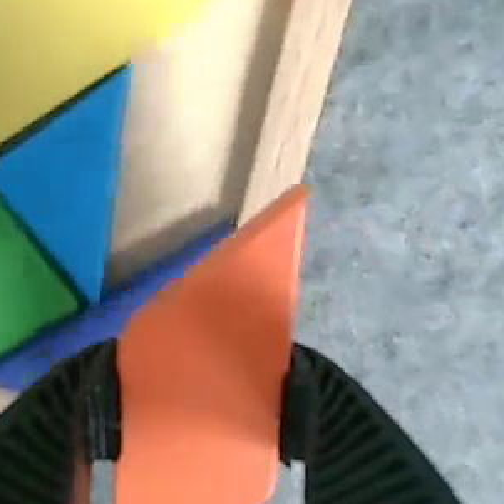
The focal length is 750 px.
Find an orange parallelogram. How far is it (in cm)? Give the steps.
Location: (205, 350)
Edges: (121, 381), (280, 400)
Size in the image = √((280 − 121)² + (400 − 381)²) = 160 px
True size ≈ 2.5 cm
Distance from the camera = focal length × true size / size in the image = 750 × 2.5 / 160 = 11.7 cm
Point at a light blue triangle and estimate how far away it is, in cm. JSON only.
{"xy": [56, 181], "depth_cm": 14.6}
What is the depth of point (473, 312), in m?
0.164
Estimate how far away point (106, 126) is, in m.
0.142
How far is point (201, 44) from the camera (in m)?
0.142
